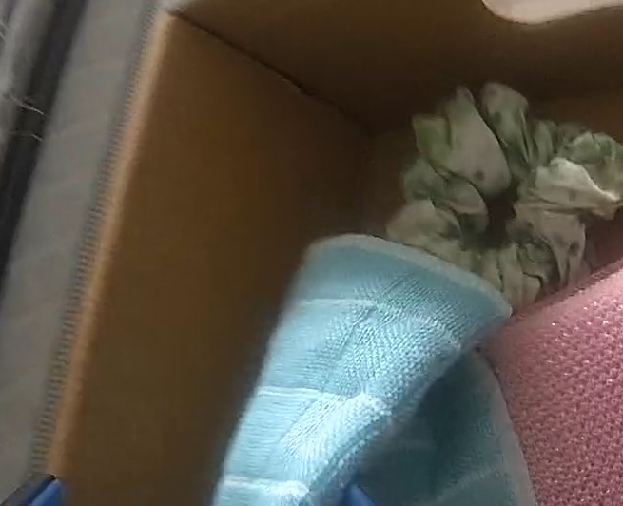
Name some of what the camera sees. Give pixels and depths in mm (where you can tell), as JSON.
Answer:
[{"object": "green scrunchie", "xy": [514, 185], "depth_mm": 226}, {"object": "turquoise cloth", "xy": [333, 395]}]

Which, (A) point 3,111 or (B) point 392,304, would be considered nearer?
(B) point 392,304

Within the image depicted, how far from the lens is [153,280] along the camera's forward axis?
23.0cm

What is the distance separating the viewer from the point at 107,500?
8.29 inches

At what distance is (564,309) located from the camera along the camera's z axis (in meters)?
0.197

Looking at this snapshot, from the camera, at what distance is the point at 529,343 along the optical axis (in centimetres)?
20.2

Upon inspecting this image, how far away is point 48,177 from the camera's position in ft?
2.255

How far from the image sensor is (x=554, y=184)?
216 millimetres

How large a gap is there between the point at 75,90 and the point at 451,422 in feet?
2.088

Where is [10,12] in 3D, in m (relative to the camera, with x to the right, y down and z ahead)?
(-0.261, -0.222, 0.574)

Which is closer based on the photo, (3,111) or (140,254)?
(140,254)

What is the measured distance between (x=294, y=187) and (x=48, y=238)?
48.6 cm

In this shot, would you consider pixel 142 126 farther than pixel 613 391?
Yes

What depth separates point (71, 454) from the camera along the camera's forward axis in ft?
0.672

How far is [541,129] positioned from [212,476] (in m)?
0.162

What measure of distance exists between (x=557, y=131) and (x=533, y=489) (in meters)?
0.113

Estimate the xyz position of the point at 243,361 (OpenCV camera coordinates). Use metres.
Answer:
(-0.024, 0.039, 0.252)

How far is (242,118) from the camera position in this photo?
0.261m
